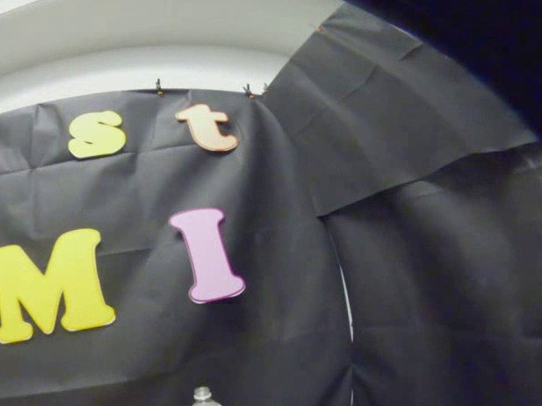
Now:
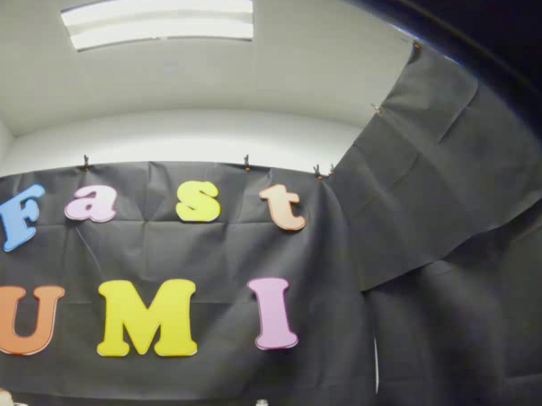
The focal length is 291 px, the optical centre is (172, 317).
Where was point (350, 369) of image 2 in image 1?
[318, 316]
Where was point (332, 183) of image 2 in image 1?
[267, 101]
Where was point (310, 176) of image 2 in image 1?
[239, 95]
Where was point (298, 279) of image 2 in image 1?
[236, 208]
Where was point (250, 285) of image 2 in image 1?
[173, 222]
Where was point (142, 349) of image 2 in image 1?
[48, 327]
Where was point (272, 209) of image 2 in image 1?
[193, 130]
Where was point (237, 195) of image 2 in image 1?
[147, 120]
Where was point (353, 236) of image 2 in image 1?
[300, 155]
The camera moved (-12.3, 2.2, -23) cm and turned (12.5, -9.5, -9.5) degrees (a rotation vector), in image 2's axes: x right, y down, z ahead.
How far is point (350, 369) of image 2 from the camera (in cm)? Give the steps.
Match in image 1: (318, 316)
Lens distortion: too large to triangulate
Depth by eye ≈ 93.5 cm
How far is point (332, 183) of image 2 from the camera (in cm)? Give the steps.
Match in image 1: (267, 101)
Lens distortion: too large to triangulate
Depth by eye ≈ 113.7 cm
